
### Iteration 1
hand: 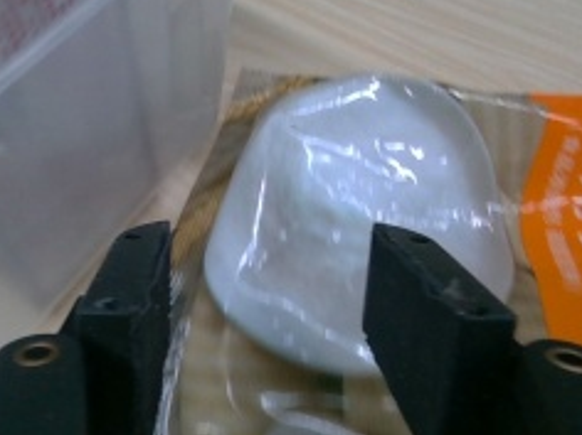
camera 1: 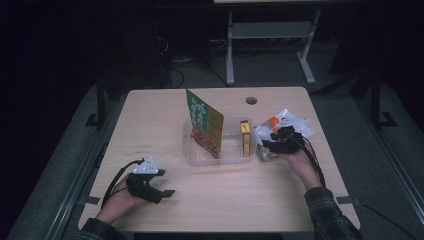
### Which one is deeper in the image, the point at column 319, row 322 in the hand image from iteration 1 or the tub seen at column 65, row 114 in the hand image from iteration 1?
The point at column 319, row 322 in the hand image from iteration 1

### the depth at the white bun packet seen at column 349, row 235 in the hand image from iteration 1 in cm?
14.5 cm


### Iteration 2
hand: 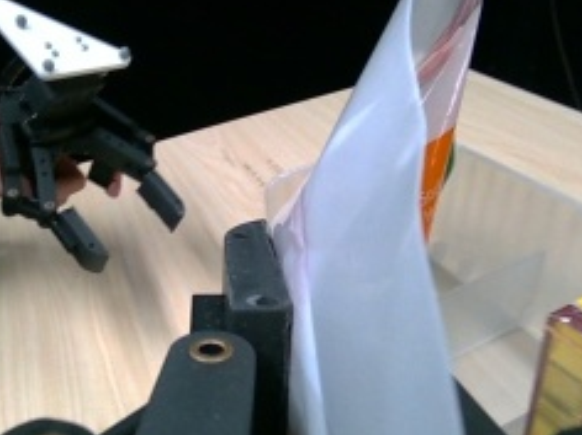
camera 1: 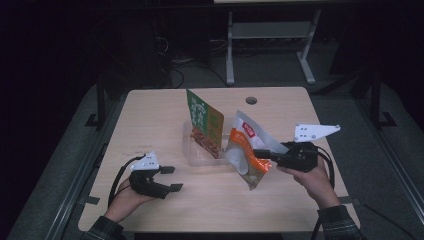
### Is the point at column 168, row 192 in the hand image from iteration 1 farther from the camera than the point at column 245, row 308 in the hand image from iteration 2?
Yes


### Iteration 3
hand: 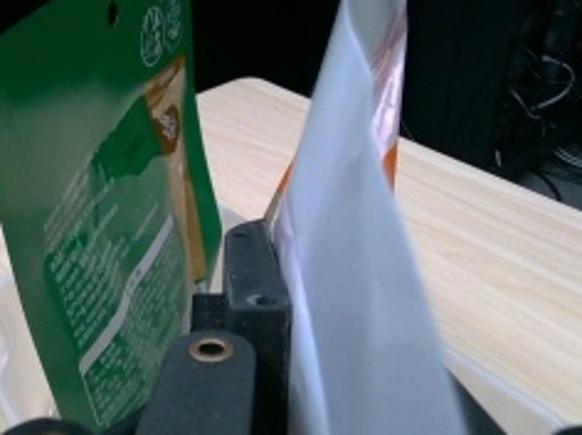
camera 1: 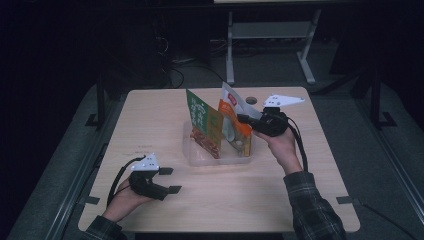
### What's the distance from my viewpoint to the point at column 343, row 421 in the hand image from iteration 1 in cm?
11.6 cm

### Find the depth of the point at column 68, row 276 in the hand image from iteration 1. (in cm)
14.7 cm

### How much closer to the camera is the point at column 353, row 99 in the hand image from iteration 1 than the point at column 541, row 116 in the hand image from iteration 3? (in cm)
141.8 cm

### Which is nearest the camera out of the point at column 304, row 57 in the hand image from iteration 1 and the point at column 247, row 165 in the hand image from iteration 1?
The point at column 247, row 165 in the hand image from iteration 1

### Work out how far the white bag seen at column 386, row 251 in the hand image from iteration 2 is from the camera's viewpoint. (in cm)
6.5 cm

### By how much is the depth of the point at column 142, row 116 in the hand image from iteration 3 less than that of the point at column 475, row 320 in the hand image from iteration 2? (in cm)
16.9 cm

